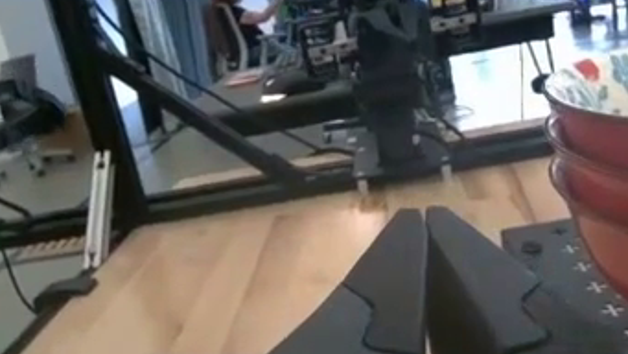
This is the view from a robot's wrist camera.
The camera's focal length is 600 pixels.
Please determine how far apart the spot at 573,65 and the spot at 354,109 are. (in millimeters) roughly 925mm
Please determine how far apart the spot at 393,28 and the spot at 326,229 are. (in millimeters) roughly 232mm
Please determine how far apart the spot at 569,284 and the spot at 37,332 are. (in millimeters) roughly 521mm
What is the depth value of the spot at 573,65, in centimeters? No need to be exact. roughly 20cm
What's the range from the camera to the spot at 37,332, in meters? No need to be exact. roughly 0.59m
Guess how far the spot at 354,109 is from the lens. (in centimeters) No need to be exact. roughly 112cm
